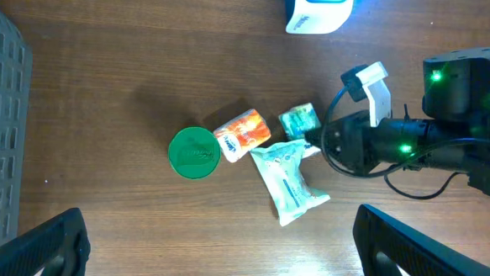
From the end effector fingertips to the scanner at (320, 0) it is 39.1 centimeters.
